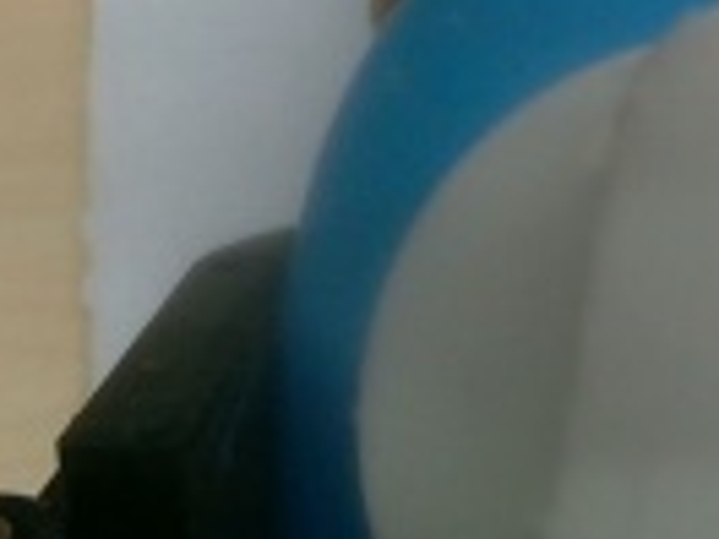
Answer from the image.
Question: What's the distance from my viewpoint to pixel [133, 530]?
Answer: 7.3 cm

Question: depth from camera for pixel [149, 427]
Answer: 7.3 cm

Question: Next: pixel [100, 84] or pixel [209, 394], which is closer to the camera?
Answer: pixel [209, 394]

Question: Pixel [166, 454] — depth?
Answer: 7.1 cm

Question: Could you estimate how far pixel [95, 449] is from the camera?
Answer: 7.2 cm

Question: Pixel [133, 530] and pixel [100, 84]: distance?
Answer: 43.1 cm

